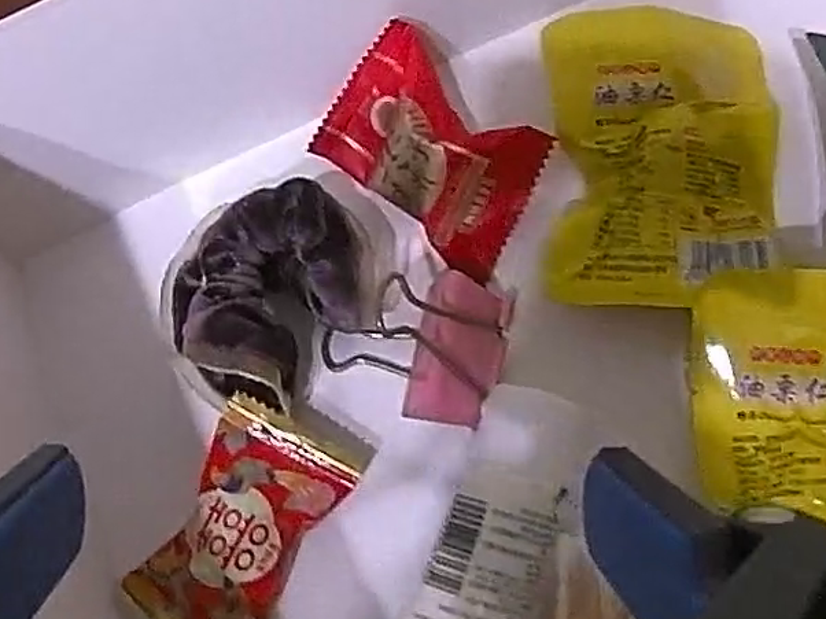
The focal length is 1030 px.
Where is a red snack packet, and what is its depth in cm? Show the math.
Position in the image: (395, 137)
Edges: (350, 78), (519, 216)
Size in pixels = sqrt((519 - 350)**2 + (216 - 78)**2) = 218 px
Physical size ~ 6.8 cm
Distance from the camera = focal length * physical size / size in pixels = 1030 * 6.8 / 218 = 32.1 cm
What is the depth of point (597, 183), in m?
0.31
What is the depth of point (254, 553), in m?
0.26
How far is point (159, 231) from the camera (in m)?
0.33
